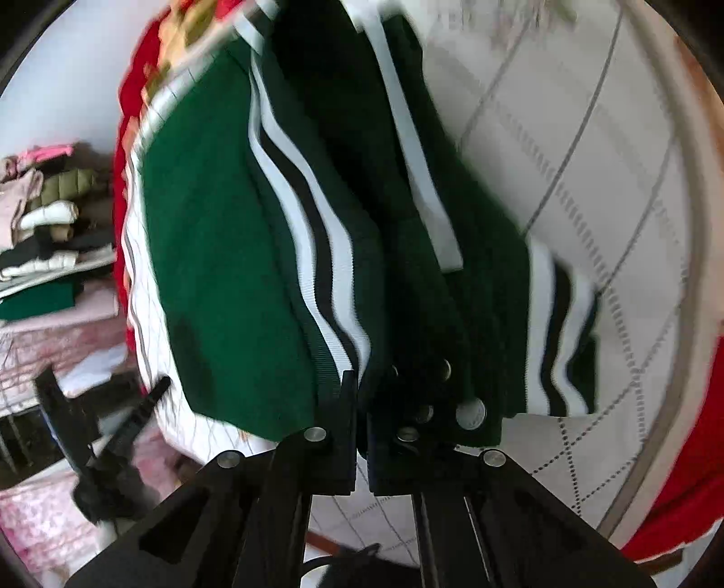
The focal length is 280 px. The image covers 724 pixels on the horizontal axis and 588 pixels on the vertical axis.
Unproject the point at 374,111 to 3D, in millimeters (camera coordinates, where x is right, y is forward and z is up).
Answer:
(4, 109, 94)

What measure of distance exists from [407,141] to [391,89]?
3.2 centimetres

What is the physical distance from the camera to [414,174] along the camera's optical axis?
0.113 metres

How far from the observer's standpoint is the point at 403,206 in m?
0.114

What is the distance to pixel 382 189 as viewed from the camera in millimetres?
114

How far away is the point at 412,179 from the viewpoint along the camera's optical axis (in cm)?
11.4

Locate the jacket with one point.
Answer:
(217, 217)

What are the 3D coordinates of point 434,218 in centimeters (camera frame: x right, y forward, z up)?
(3.0, 11.5, 3.9)

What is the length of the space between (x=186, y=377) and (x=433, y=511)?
277 mm

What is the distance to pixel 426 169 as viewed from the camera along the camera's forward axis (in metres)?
0.112

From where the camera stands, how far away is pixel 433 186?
113mm

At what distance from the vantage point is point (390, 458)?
7.1 centimetres

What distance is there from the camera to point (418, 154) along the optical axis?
0.111 m
